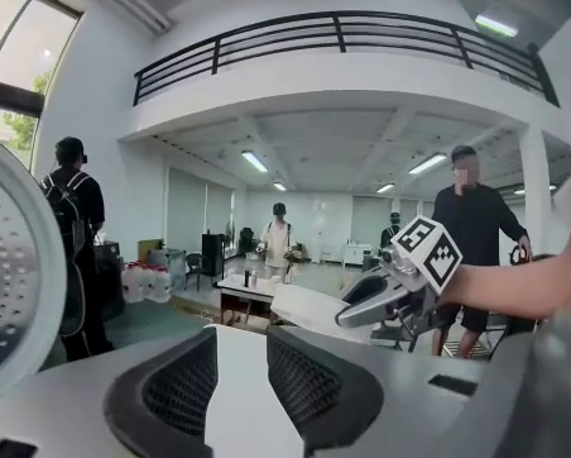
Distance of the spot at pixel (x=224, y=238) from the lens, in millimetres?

Its depth is about 4470 millimetres.

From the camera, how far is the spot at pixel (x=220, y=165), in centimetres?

I'd say 469.1 centimetres.

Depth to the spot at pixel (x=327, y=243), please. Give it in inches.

I'd say 225.6 inches.

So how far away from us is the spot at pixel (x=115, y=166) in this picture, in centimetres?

207.1 centimetres or so.

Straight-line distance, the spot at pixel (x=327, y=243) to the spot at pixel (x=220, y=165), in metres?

~3.772 metres

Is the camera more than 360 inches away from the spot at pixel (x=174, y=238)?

No.

